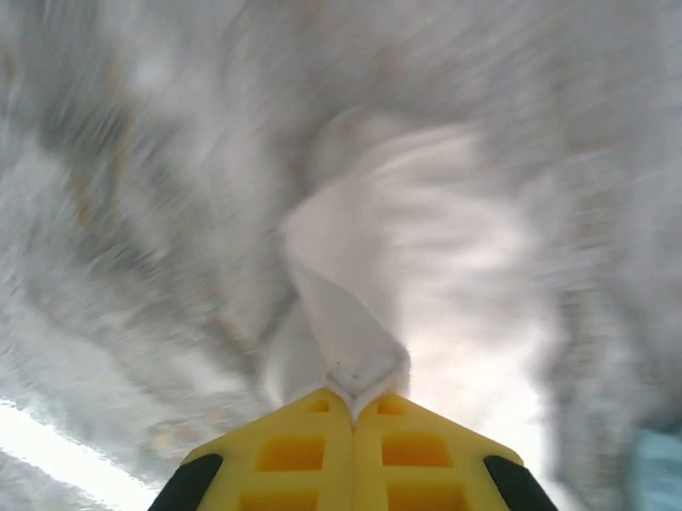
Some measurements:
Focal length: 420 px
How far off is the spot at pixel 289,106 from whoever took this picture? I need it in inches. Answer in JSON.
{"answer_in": 7.4}
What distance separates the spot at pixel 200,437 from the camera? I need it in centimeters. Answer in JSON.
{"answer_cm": 20.9}
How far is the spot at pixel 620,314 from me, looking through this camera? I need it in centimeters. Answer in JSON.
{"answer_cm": 37.1}
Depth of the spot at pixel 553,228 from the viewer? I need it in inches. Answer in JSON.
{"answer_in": 11.7}
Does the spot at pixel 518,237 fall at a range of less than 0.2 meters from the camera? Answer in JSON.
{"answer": false}
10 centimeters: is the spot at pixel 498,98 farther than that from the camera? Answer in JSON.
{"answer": true}
